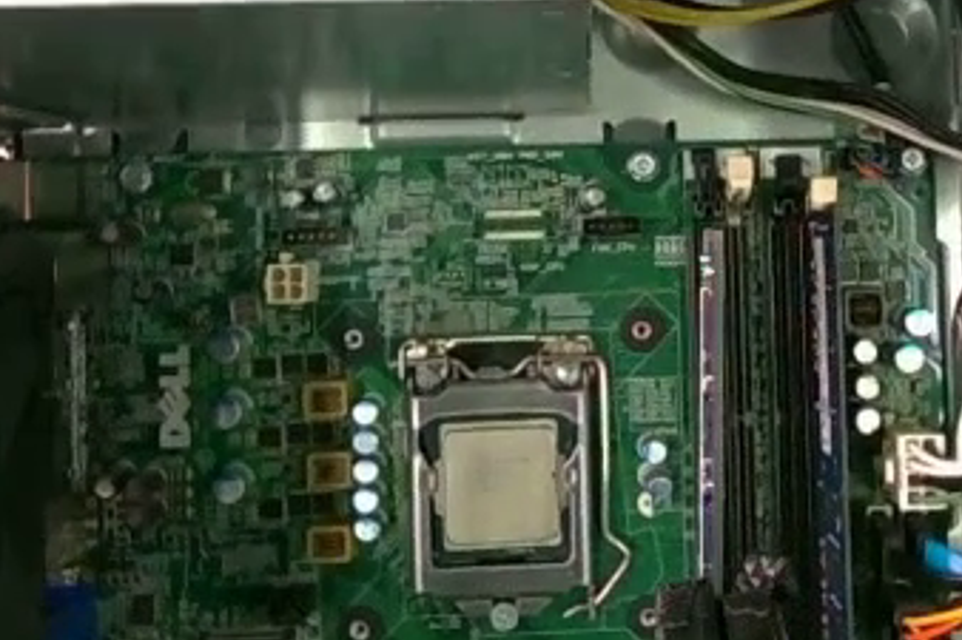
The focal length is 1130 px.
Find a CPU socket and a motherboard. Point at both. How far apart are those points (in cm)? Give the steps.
CPU socket: at (499, 408), depth ≈ 29.2 cm
Motherboard: at (416, 408), depth ≈ 29.0 cm
Gap across the image ≈ 2.1 cm
Depth gap = 29.2 - 29.0 = 0.2 cm
Distance = √(gap across the image² + depth gap²) = √(2.1² + 0.2²) = 2.1 cm
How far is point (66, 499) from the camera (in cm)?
28.7
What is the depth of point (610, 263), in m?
0.301
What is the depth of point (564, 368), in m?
0.297
